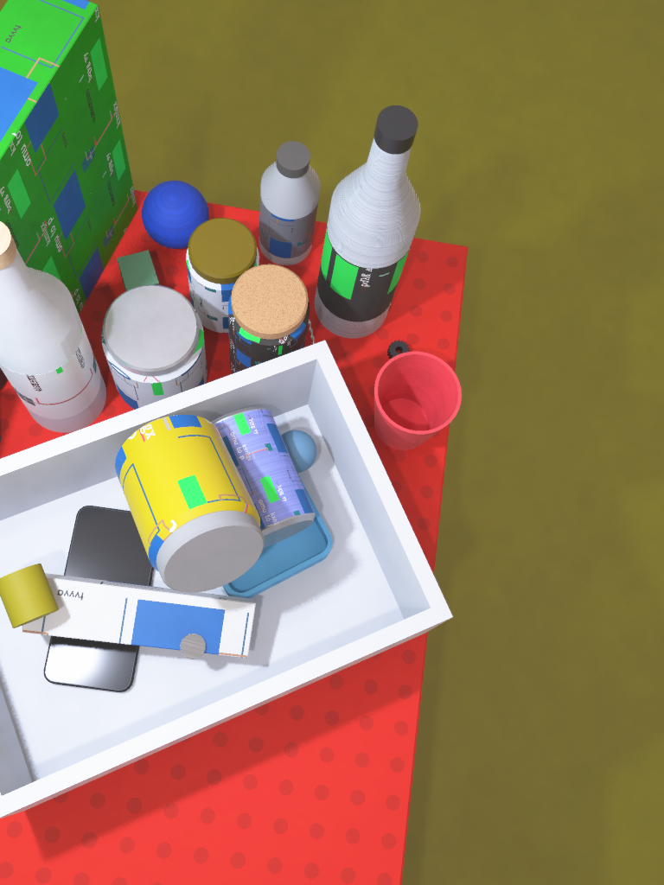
depth of the gear at column 397, row 346 (inches) ... 37.5
farther from viewpoint the jar at column 218, row 267 vs point column 517, row 189 ... point column 517, row 189
depth of the cylinder at column 27, row 595 (inches) ... 29.4
point column 213, row 578 z distance from camera (inches) ... 28.9
point column 287, row 596 distance to camera (inches) ... 34.4
